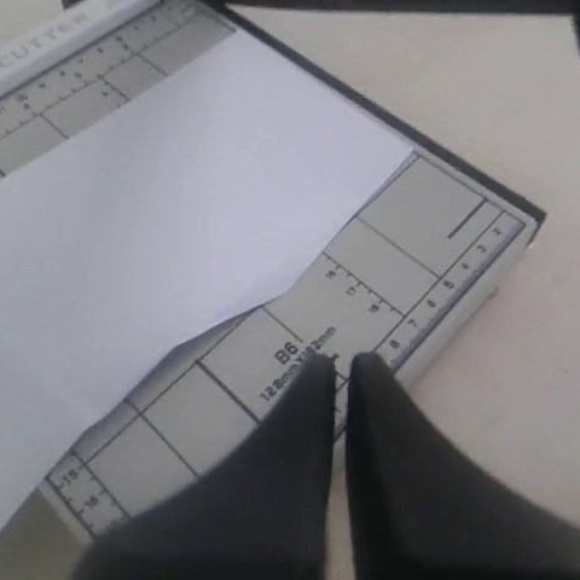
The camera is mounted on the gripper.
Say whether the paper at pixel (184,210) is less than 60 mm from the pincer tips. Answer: No.
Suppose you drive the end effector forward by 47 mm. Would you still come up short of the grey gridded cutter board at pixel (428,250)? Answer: Yes.
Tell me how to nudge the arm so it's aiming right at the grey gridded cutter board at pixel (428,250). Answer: Right by 32 mm; up by 0 mm.
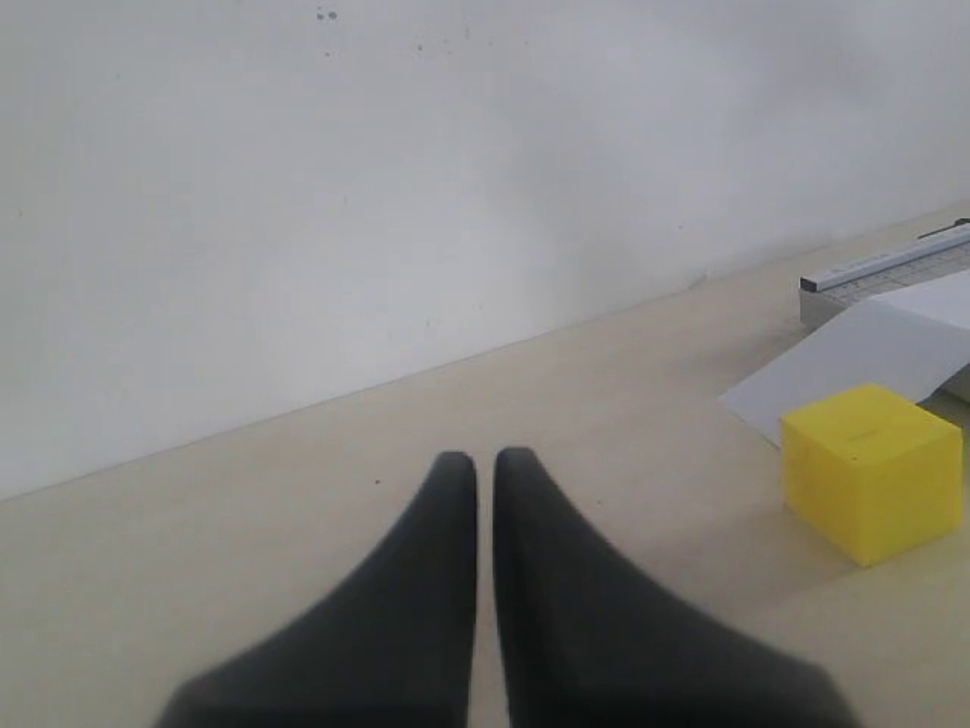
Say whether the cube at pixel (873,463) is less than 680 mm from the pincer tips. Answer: Yes.
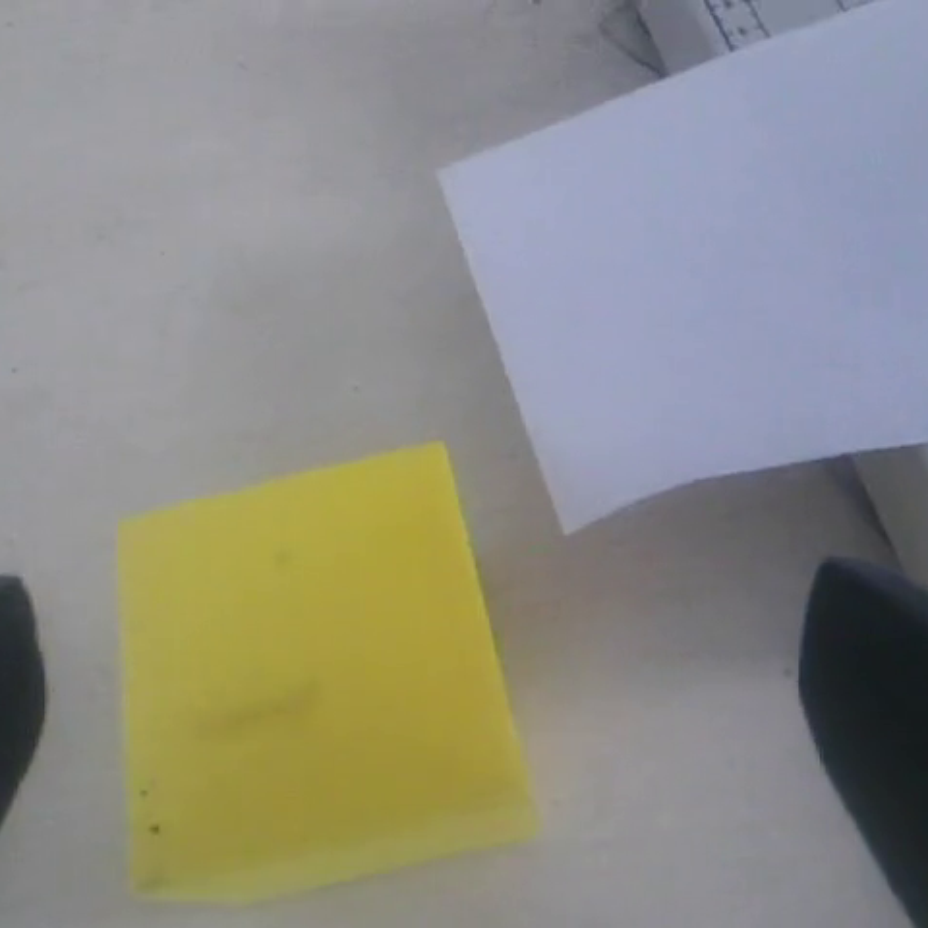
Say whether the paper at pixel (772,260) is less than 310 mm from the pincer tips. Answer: Yes.
